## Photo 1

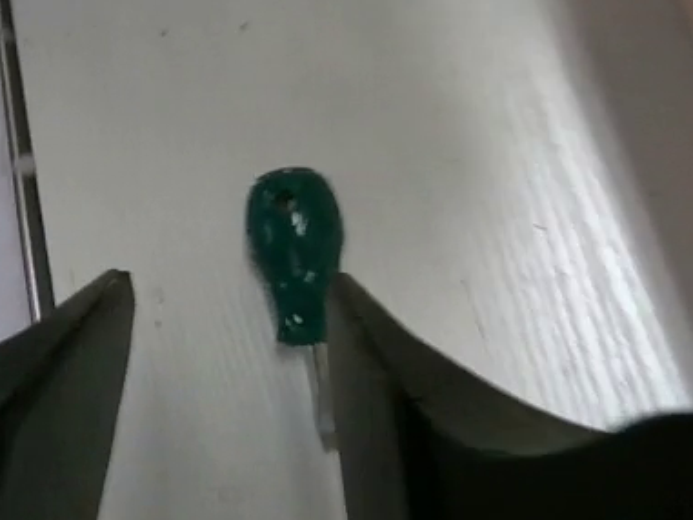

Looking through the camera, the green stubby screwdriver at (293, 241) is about 9 inches away.
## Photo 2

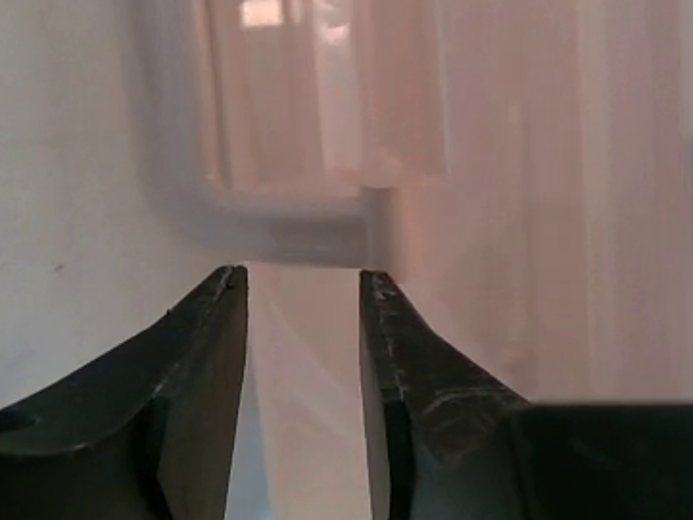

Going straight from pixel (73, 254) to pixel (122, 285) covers 1 inch.
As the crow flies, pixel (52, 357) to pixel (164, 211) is 3 inches.
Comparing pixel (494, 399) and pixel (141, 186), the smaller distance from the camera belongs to pixel (494, 399).
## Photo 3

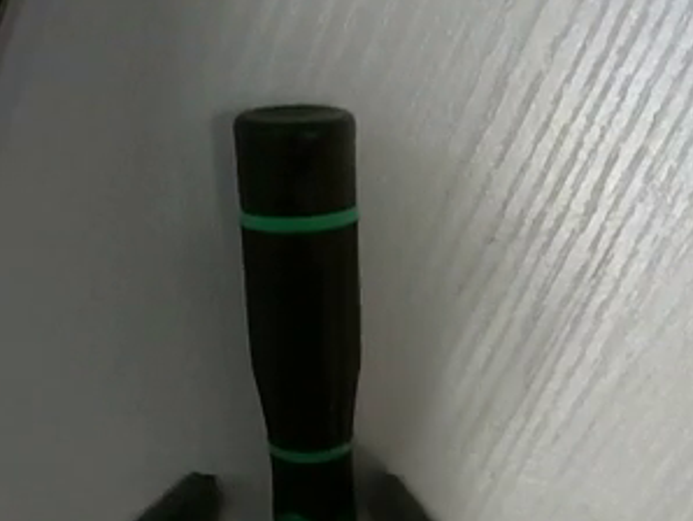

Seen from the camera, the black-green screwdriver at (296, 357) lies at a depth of 5 inches.
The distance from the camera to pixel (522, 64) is 5 inches.
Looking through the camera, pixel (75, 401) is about 6 inches away.
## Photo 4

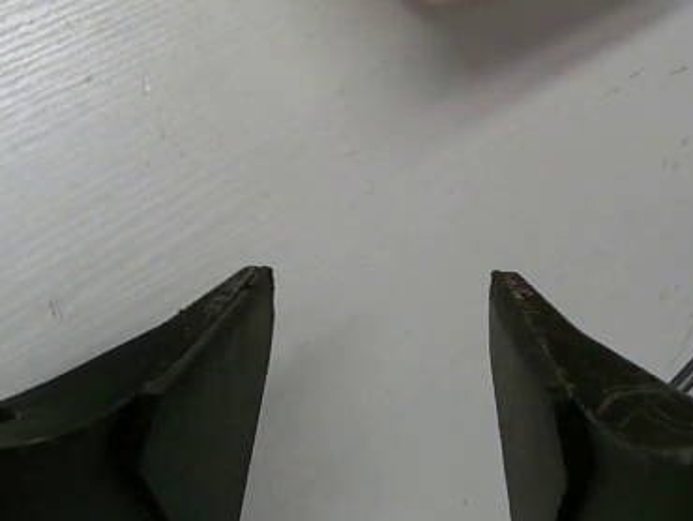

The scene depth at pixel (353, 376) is 12 inches.
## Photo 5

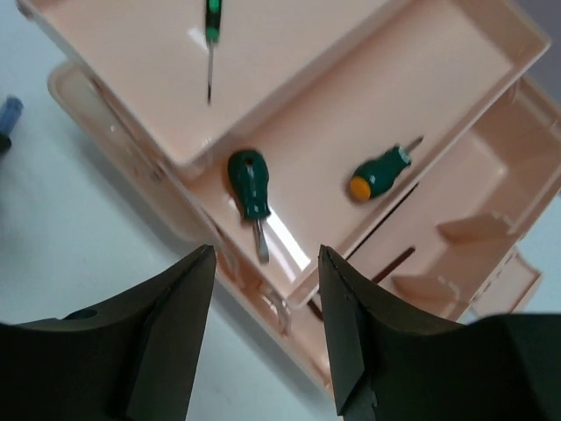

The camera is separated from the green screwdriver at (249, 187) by 11 inches.
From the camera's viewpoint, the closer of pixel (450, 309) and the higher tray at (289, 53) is the higher tray at (289, 53).
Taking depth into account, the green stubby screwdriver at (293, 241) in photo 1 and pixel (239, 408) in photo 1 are 3 inches apart.
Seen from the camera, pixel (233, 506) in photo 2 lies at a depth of 14 inches.
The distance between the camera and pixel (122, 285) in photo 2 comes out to 10 inches.
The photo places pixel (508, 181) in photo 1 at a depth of 10 inches.
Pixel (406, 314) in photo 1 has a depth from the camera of 10 inches.
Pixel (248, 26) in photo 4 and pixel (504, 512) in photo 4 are 10 inches apart.
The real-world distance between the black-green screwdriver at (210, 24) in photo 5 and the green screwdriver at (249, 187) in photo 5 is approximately 5 inches.
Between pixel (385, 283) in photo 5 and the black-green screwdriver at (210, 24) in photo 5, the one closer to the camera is the black-green screwdriver at (210, 24) in photo 5.
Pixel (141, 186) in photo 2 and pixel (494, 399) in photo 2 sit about 8 inches from each other.
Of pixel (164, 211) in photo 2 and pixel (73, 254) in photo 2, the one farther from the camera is pixel (164, 211) in photo 2.
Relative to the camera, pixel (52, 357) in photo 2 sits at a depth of 9 inches.
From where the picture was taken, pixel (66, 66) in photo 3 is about 5 inches away.
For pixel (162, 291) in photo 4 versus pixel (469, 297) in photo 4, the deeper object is pixel (469, 297) in photo 4.
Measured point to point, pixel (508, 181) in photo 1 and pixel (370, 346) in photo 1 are 7 inches apart.
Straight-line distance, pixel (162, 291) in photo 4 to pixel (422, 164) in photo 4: 5 inches.
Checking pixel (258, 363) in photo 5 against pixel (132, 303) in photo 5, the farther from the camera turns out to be pixel (258, 363) in photo 5.
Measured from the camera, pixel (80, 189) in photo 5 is 16 inches away.
